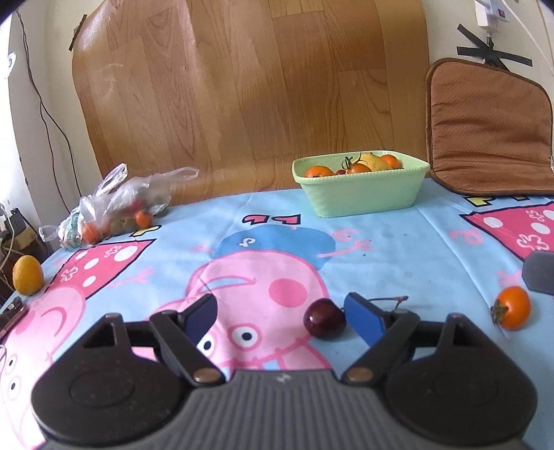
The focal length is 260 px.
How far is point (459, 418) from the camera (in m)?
0.036
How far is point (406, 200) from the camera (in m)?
0.291
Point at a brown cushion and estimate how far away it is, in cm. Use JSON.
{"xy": [491, 128], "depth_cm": 34.7}
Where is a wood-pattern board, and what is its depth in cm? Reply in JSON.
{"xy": [249, 86], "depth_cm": 39.8}
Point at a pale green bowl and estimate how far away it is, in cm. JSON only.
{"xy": [360, 197], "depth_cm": 28.2}
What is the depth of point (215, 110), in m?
0.432
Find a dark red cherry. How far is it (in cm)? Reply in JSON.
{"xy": [323, 322], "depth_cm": 14.7}
